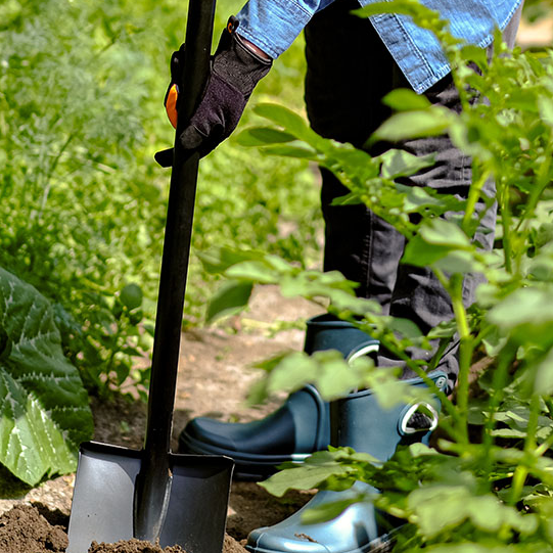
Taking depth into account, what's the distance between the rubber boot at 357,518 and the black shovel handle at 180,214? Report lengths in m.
0.46
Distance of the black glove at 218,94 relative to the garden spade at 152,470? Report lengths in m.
0.50
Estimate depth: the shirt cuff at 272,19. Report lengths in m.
2.02
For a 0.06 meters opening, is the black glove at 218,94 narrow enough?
No.
